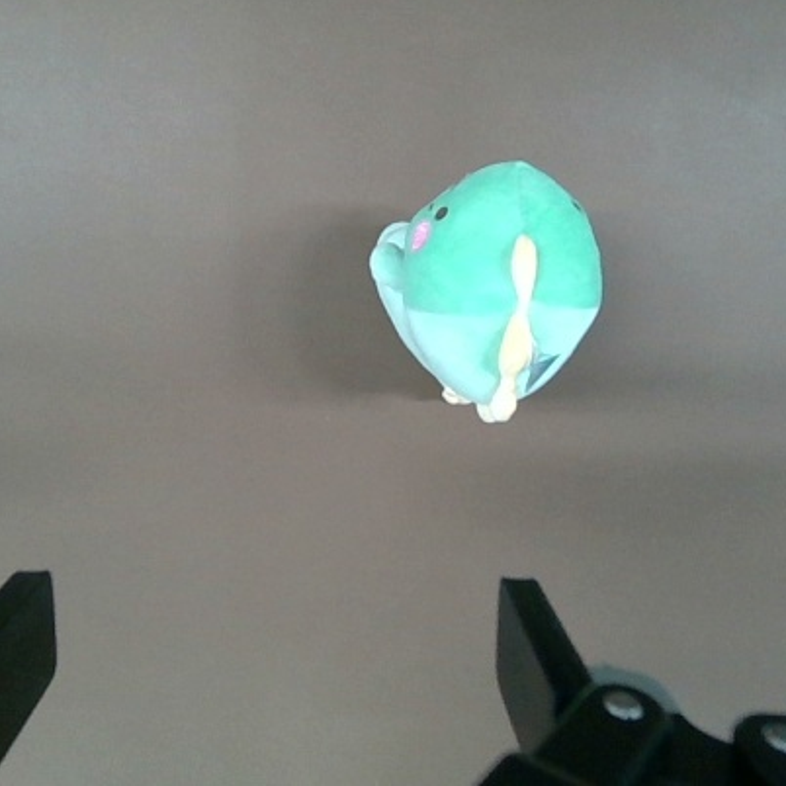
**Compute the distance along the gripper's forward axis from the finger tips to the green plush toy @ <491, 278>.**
20.7 centimeters in the pointing direction.

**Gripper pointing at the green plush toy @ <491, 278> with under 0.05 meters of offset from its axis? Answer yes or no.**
no

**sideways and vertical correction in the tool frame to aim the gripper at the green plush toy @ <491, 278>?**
You'd move 8.9 centimeters right and 5.6 centimeters up.

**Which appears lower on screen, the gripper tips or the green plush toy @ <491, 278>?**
The gripper tips are lower in the image.

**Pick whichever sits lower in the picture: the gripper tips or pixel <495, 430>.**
In the picture, the gripper tips appear lower than pixel <495, 430>.

